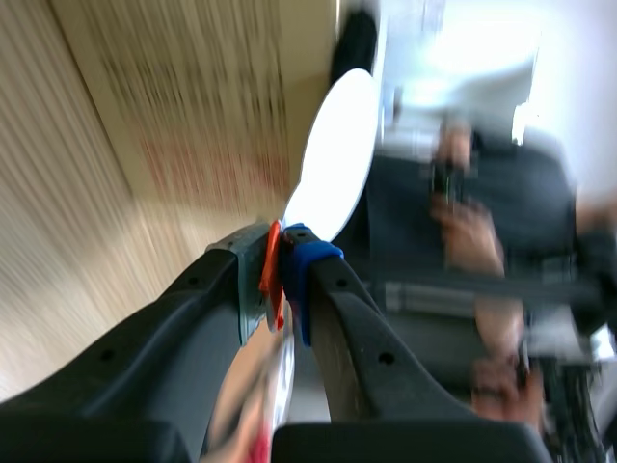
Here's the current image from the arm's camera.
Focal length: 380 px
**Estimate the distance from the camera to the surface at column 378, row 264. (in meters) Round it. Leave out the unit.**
0.82

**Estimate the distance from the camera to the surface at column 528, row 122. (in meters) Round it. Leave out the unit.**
2.37

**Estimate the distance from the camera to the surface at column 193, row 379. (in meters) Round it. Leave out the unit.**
0.08

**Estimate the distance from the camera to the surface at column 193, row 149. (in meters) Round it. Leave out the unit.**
0.17

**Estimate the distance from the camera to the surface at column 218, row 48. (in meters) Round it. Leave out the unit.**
0.13

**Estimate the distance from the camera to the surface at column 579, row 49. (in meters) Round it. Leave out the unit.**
2.24

